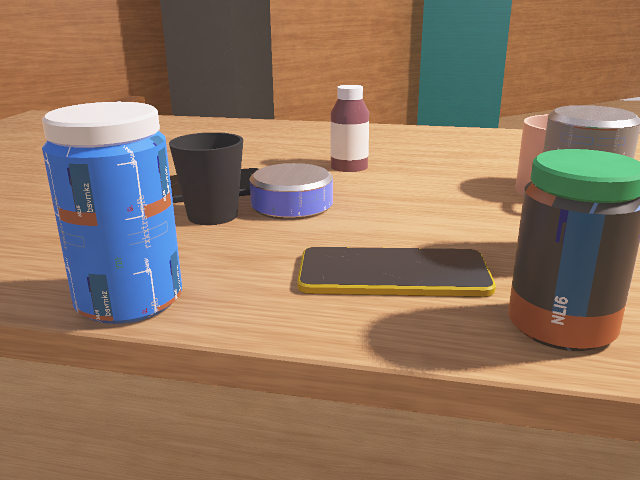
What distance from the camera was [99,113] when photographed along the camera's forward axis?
38.8 centimetres

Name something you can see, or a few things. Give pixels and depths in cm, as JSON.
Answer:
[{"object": "cup", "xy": [209, 175], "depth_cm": 55.8}, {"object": "jar", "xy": [576, 248], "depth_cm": 35.2}]

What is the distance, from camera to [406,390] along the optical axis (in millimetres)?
370

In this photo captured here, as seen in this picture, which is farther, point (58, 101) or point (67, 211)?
point (58, 101)

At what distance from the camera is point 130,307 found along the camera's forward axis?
410mm

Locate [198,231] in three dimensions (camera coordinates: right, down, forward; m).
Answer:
(-0.114, -0.008, 0.571)

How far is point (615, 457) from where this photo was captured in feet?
3.922

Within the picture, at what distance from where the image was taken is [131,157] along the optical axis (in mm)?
376

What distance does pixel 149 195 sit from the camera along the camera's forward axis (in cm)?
39.3

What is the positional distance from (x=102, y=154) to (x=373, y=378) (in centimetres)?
21.4

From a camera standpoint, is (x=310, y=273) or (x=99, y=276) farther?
(x=310, y=273)

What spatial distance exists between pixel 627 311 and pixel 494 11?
3109mm

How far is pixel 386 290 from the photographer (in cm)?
45.0

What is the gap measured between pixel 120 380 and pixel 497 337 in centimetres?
122.5

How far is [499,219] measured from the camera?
0.592 m

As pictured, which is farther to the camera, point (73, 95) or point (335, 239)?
point (73, 95)

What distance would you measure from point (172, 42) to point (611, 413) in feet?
7.890

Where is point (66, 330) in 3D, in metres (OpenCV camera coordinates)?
(-0.173, 0.062, 0.412)
